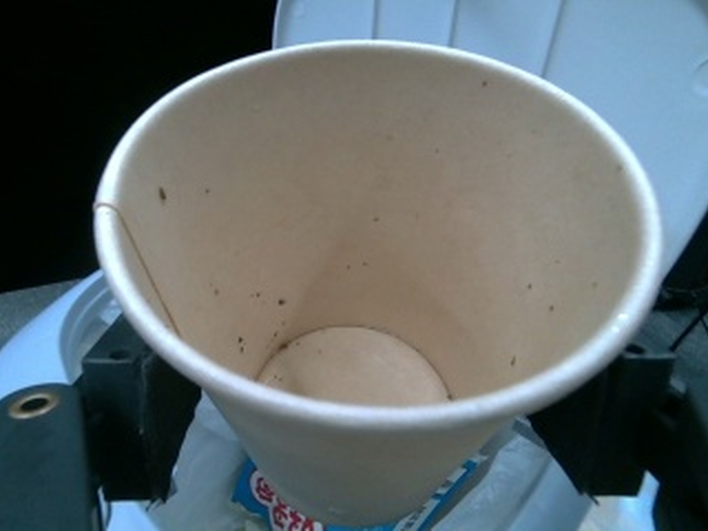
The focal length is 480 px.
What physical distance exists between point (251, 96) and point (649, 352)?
7.5cm

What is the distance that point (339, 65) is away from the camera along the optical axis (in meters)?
0.090

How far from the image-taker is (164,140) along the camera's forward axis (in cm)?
7.3

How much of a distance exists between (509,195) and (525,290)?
0.018 meters

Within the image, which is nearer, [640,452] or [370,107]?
[640,452]

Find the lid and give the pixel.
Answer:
[616, 67]

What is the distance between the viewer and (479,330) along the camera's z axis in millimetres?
116

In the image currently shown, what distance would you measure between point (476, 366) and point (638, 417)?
0.157 ft

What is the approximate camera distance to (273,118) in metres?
0.091

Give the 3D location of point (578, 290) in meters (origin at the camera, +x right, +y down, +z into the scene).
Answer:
(0.034, 0.004, 0.076)

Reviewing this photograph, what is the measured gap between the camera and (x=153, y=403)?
6.8 centimetres

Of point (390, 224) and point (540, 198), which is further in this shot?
point (390, 224)

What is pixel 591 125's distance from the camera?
7.5 cm

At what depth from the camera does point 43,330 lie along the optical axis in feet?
0.541

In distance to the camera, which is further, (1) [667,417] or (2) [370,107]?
(2) [370,107]

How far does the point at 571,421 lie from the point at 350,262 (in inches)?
2.96

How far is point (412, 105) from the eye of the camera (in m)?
0.094

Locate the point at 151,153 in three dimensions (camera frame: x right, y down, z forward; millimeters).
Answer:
(-31, -17, 71)
